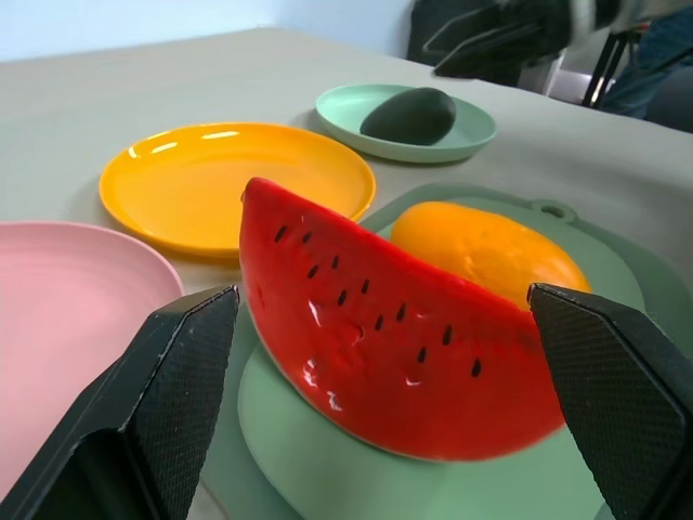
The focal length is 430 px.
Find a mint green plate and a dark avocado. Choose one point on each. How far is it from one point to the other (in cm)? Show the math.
Mint green plate: pixel (342, 107), depth ≈ 47.2 cm
Dark avocado: pixel (417, 116), depth ≈ 39.7 cm
Gap in the image plane ≈ 7.8 cm
Depth gap = 47.2 - 39.7 = 7.5 cm
Total distance = √(gap in the image plane² + depth gap²) = √(7.8² + 7.5²) = 10.8 cm
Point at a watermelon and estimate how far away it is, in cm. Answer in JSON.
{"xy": [427, 365], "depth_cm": 13.3}
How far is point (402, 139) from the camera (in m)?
0.40
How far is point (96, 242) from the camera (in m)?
0.22
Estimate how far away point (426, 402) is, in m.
0.14
